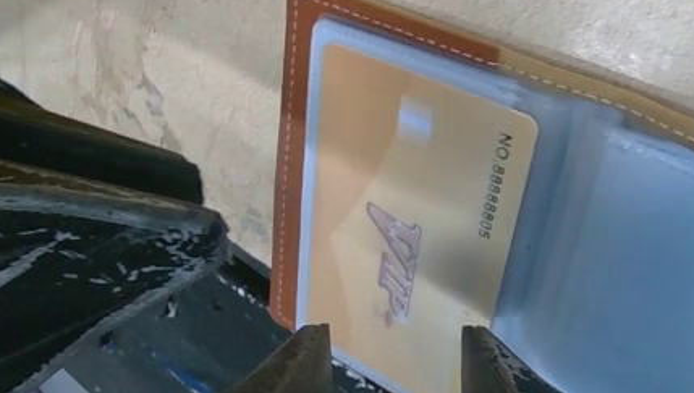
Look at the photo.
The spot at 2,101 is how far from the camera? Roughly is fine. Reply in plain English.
Somewhere near 137 millimeters.

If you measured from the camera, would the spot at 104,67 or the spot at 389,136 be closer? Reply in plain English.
The spot at 389,136, it seems.

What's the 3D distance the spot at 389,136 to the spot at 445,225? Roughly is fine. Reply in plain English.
It comes to 23 millimeters.

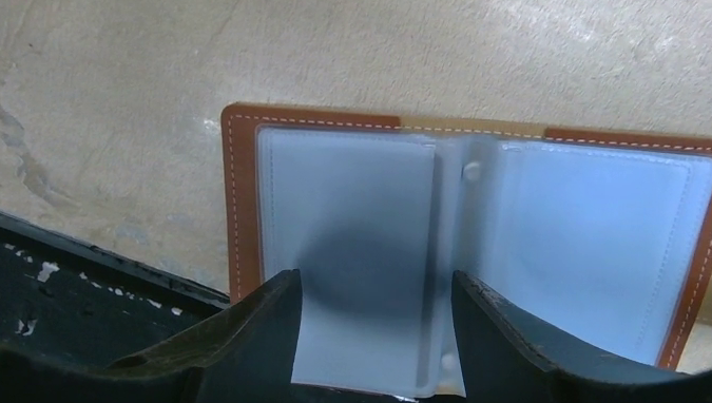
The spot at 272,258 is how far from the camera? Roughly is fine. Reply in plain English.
Somewhere near 161 millimeters.

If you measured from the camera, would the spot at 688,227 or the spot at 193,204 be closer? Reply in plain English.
The spot at 688,227, it seems.

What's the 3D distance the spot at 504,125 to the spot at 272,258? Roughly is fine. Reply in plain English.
It comes to 89 millimeters.

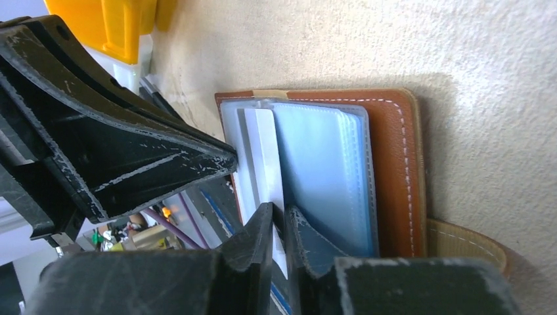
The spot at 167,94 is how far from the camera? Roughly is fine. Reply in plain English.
Somewhere near 341 millimeters.

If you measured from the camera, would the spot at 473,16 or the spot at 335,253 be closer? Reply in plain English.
The spot at 473,16, it seems.

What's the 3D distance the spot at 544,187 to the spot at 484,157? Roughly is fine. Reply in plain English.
It comes to 13 millimeters.

